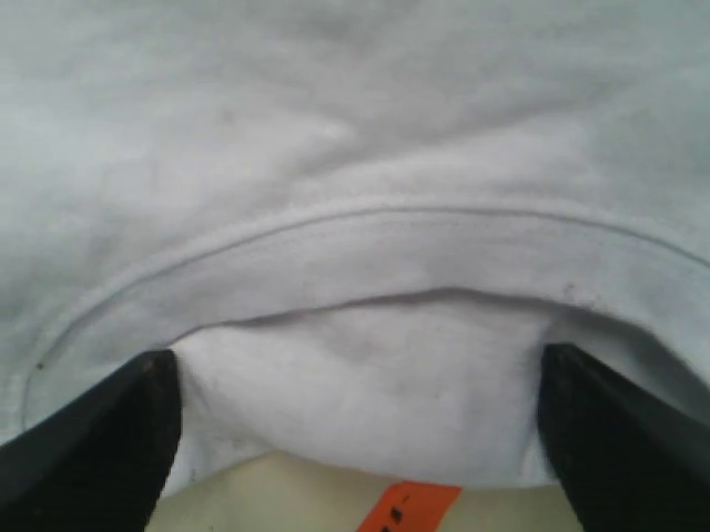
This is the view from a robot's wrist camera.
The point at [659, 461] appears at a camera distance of 77 mm.
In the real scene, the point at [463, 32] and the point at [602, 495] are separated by 82 mm, point to point.
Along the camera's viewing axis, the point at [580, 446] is 101 mm out.
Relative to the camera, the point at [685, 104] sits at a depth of 94 mm.
